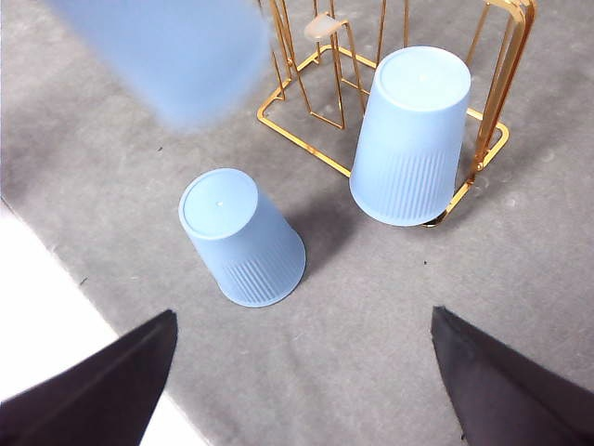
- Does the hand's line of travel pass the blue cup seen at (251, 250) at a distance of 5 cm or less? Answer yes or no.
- No.
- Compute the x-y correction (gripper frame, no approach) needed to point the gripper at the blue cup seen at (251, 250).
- 3.8 cm to the left and 5.2 cm down.
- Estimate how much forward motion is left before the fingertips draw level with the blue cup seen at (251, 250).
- 16.0 cm.
